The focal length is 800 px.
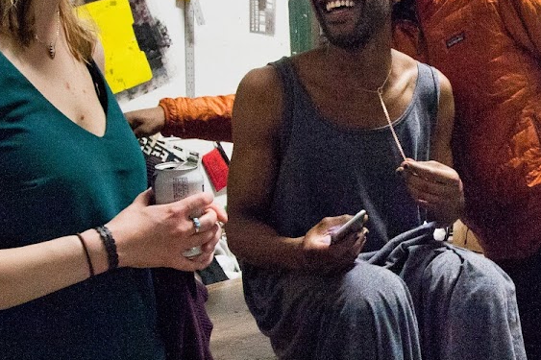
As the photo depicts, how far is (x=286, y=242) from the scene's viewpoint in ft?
4.45

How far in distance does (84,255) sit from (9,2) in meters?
0.30

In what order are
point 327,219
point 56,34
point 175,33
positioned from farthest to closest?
point 175,33, point 327,219, point 56,34

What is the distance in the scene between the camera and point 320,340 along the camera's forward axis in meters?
1.31

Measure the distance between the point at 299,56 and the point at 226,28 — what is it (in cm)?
108

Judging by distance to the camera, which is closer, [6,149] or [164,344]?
[6,149]

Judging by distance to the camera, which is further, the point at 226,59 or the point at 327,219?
the point at 226,59

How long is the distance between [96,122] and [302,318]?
52cm

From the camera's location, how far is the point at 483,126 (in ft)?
5.61

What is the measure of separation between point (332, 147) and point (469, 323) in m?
0.37

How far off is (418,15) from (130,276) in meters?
1.00

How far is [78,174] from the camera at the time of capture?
0.92 metres

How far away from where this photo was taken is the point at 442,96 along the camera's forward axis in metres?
1.54

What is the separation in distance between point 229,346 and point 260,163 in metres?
0.53

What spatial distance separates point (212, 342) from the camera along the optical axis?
5.91 ft

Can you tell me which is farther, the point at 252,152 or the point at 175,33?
the point at 175,33

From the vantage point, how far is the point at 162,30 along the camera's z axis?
7.66 ft

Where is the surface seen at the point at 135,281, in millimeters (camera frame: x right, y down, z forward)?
(-169, 128, 1025)

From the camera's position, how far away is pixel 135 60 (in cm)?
226

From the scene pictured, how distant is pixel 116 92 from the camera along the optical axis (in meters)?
2.22

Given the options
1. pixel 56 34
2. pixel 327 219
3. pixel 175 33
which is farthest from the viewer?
pixel 175 33

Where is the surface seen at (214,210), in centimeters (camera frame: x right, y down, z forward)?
(-7, 4, 102)

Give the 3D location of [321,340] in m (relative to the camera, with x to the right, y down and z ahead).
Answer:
(0.08, 0.26, 1.31)
